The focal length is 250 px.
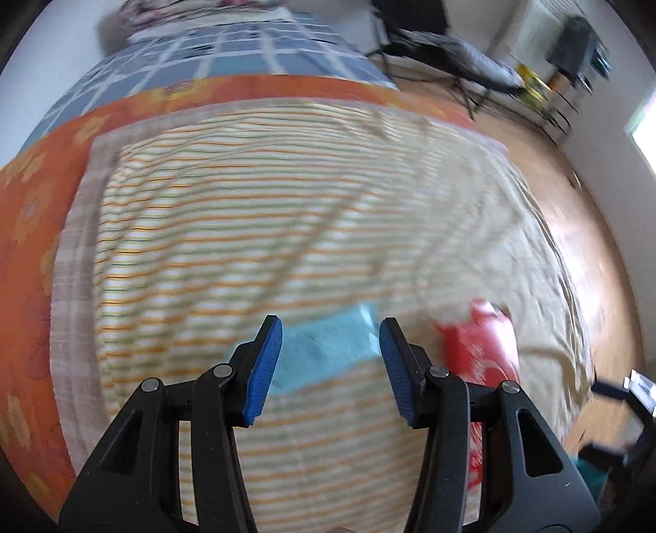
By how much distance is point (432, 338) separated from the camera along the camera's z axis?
171mm

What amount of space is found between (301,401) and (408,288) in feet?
0.367

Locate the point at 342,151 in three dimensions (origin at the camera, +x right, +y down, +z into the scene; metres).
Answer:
(0.014, -0.108, 0.238)

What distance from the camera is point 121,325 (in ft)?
0.401

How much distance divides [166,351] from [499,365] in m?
0.233

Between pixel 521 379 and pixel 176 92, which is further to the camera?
pixel 176 92

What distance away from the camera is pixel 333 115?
0.260 m

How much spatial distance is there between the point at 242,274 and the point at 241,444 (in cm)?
11.0

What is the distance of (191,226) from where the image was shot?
165 mm

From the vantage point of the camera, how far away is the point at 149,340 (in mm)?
125

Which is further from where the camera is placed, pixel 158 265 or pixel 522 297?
pixel 522 297

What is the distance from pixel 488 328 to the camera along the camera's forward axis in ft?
0.529

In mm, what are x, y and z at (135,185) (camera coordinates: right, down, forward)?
(-169, -64, 166)

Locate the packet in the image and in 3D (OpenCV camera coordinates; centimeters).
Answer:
[324, 349], at (-0.3, 5.5, 14.9)

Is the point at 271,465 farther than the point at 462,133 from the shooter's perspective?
No

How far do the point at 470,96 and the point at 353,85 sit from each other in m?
1.582

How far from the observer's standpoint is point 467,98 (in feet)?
3.260

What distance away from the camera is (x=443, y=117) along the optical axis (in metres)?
0.400
